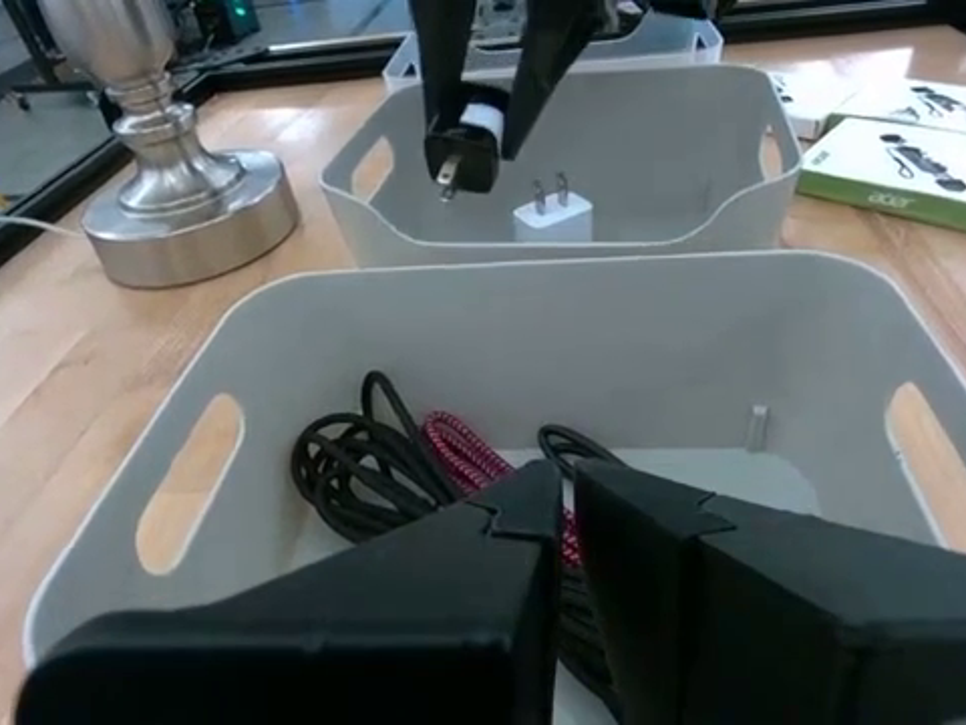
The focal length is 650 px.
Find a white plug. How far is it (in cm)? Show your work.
Location: (554, 220)
Edge pixels: (518, 208), (592, 208)
Size in the image = 592 - 518 = 74 px
Actual size ≈ 3.4 cm
Distance = focal length · actual size / size in the image = 650 · 3.4 / 74 = 29.9 cm
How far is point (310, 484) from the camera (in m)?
0.214
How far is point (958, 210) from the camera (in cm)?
32.3
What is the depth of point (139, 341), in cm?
33.3
